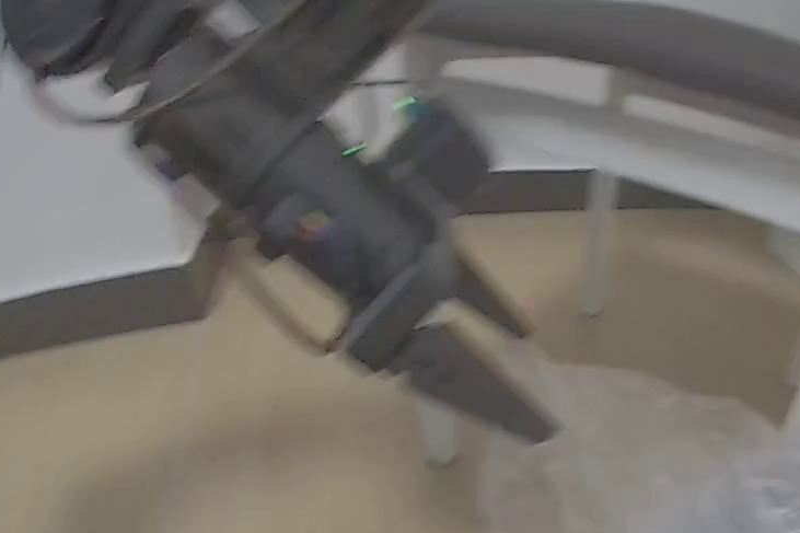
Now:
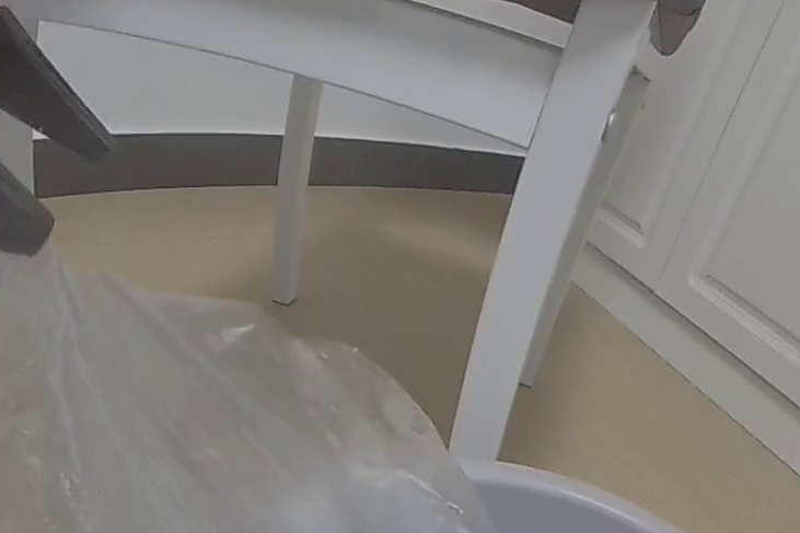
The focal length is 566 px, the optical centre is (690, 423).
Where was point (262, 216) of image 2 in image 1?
[559, 240]
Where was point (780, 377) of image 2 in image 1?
out of view
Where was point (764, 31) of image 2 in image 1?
out of view
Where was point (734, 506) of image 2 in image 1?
out of view
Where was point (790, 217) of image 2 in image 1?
out of view
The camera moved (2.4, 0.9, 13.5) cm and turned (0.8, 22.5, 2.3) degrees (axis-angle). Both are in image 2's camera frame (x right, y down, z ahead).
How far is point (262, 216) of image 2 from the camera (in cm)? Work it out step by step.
Same point in image 1: (559, 240)
Lens distortion: too large to triangulate
Depth by eye ~ 73.8 cm
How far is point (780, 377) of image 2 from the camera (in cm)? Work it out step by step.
Same point in image 1: out of view, so can't triangulate
Depth by eye ~ 75.5 cm
